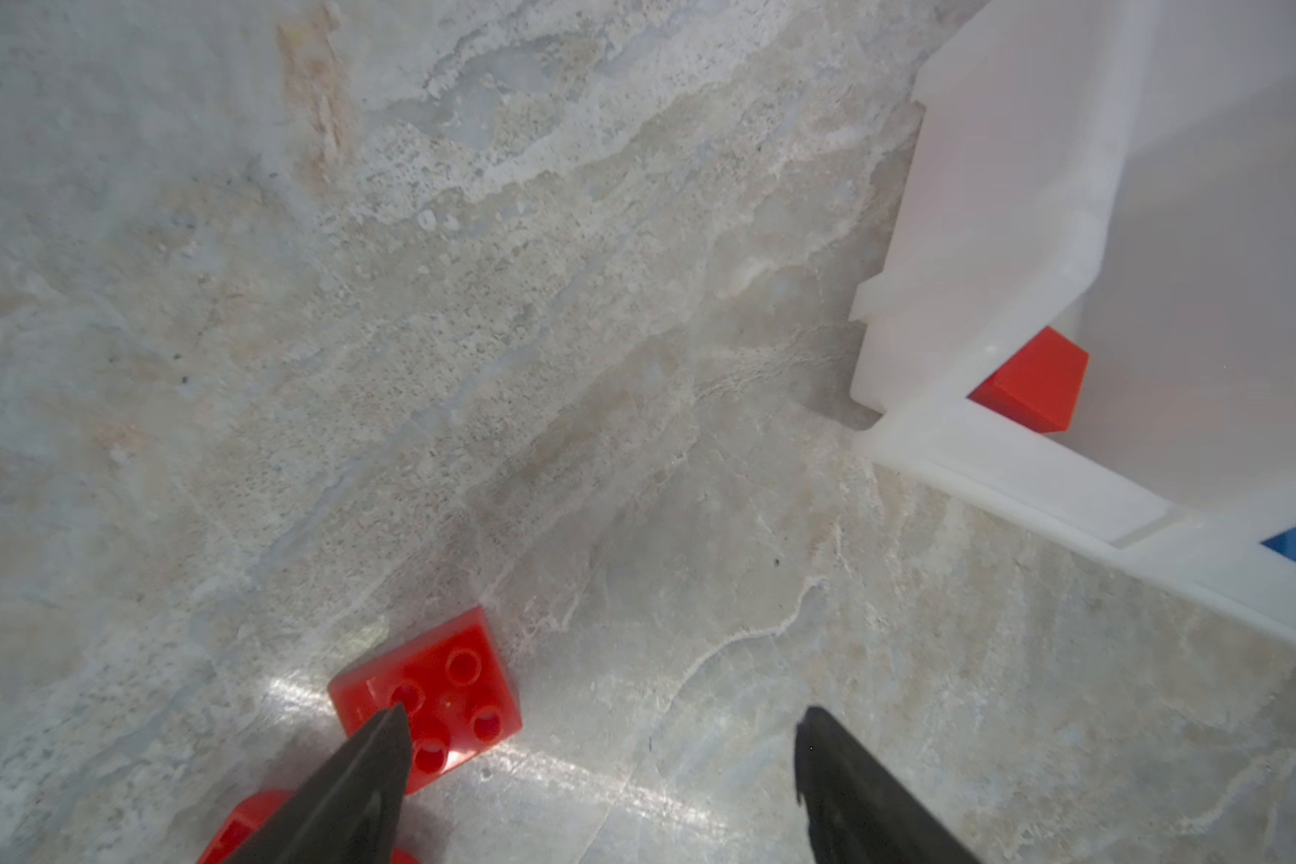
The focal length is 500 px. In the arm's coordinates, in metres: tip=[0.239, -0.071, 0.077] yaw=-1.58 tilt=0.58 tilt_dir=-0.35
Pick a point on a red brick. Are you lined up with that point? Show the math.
Red brick: at (453, 680)
Spot straight below the gripper: (551, 634)
Offset right in the image ≈ -0.029 m
Offset up in the image ≈ -0.003 m
Image right, in the arm's axes = (cos(yaw), sin(yaw)) = (cos(-1.58), sin(-1.58)) = (-0.009, -1.000)
Image up, in the arm's axes = (-sin(yaw), cos(yaw)) = (1.000, -0.009)
Move = offset right × image right + offset up × image up = -0.029 × (-0.009, -1.000) + (-0.003) × (1.000, -0.009) = (-0.003, 0.029) m
Target = tip + move = (0.239, -0.071) + (-0.003, 0.029) = (0.236, -0.042) m
Length of the move = √((-0.003)² + 0.029²) = 0.029 m
Lined up (within 0.02 m)? 0.029 ≥ 0.02, so no
